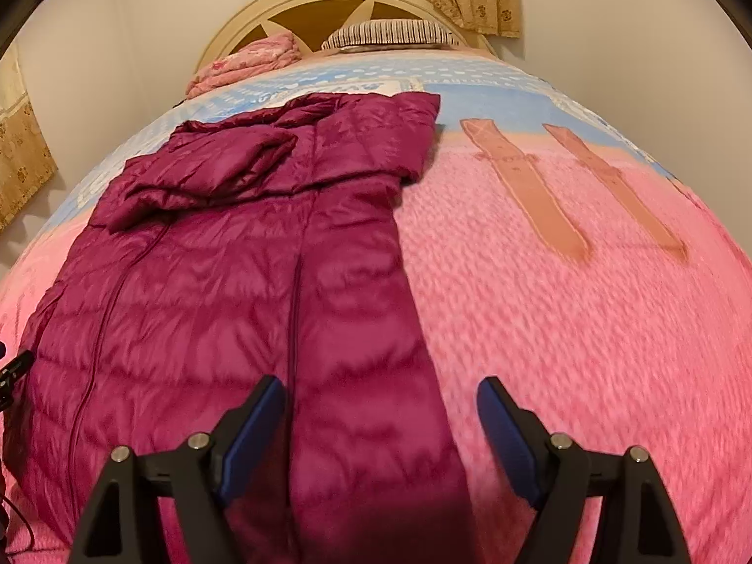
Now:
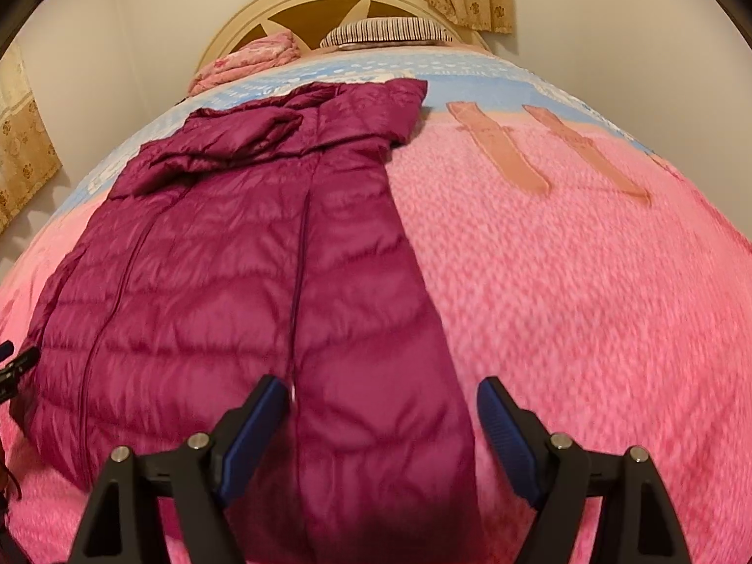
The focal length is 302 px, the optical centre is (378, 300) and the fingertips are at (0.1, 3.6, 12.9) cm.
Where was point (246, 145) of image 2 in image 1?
[227, 180]
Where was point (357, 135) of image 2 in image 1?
[359, 171]
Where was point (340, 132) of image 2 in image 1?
[340, 165]
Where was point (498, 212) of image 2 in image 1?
[534, 292]
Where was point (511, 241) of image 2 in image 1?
[549, 337]
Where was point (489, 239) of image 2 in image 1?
[522, 335]
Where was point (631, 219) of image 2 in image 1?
[671, 285]
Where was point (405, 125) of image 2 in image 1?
[418, 157]
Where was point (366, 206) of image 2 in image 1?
[372, 290]
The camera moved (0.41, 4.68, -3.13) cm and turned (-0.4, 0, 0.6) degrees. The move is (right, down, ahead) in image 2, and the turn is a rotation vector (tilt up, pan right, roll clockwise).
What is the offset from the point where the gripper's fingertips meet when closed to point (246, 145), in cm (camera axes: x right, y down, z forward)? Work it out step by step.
In image 1: (227, 180)
Lens distortion: too large to triangulate
Depth by eye ≈ 22.2 cm
Right of the camera ≈ -11.6 cm
Down from the camera ≈ -13.8 cm
From the fingertips = (right, down, depth) - fingertips = (-11.6, -13.8, 22.2) - (0.1, 3.6, 12.9) = (-11.7, -17.4, 9.3) cm
Between the fingers? no
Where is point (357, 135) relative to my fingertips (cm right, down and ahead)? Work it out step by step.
In image 1: (359, 171)
Lens distortion: too large to triangulate
Depth by eye ≈ 21.7 cm
Right of the camera ≈ -1.7 cm
Down from the camera ≈ -13.3 cm
From the fingertips = (right, down, depth) - fingertips = (-1.7, -13.3, 21.7) - (0.1, 3.6, 12.9) = (-1.8, -16.9, 8.8) cm
Between the fingers? no
